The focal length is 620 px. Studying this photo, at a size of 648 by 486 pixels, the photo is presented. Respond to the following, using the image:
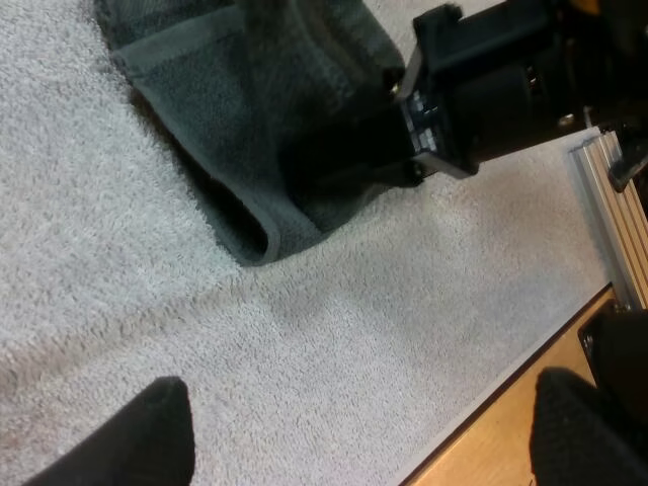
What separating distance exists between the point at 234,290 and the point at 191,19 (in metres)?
0.126

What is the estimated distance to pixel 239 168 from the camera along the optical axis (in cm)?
29.5

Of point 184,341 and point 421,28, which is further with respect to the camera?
point 184,341

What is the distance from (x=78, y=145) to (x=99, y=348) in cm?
8.6

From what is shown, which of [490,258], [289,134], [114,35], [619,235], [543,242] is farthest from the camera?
[619,235]

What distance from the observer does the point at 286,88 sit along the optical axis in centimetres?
30.0

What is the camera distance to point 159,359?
0.875 feet

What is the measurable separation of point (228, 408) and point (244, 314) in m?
0.045

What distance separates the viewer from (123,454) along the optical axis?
0.074 metres

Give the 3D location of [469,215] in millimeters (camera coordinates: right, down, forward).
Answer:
(94, -28, 438)

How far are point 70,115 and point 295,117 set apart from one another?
10.1 centimetres

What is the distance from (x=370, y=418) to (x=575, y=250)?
282 mm

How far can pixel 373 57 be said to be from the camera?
36.8 cm

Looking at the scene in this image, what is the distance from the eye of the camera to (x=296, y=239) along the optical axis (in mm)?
310

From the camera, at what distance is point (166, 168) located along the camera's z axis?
28.7 centimetres

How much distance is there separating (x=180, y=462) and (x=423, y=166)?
18.3 cm

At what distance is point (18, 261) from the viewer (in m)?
0.238

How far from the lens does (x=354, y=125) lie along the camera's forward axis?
257mm

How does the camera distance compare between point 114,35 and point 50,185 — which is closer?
point 50,185

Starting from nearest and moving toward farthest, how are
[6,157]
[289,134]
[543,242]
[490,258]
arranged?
[6,157] → [289,134] → [490,258] → [543,242]

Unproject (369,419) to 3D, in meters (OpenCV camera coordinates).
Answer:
(0.018, 0.091, 0.339)

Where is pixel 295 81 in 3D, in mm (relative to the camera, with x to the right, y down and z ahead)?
(-20, -84, 299)

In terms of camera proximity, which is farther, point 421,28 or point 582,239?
point 582,239
